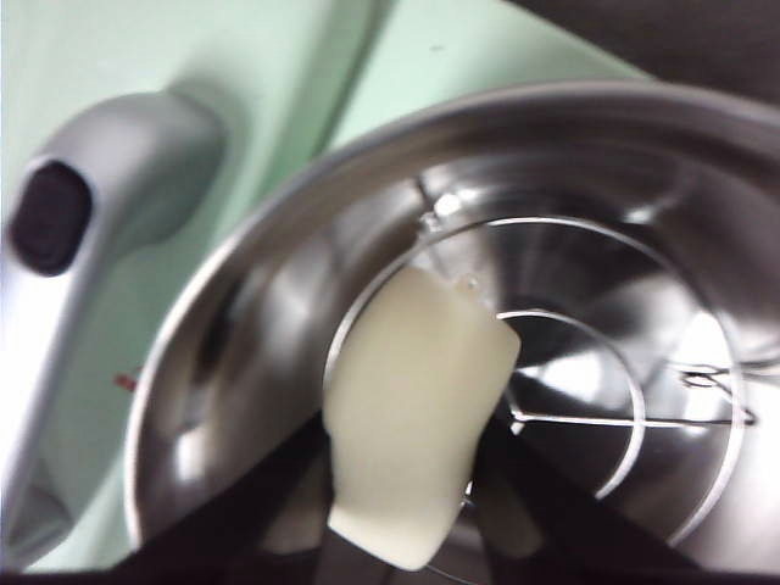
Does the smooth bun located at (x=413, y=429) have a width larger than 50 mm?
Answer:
no
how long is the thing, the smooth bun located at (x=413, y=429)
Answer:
53 mm
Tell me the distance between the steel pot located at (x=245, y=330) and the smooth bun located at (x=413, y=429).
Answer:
48 mm
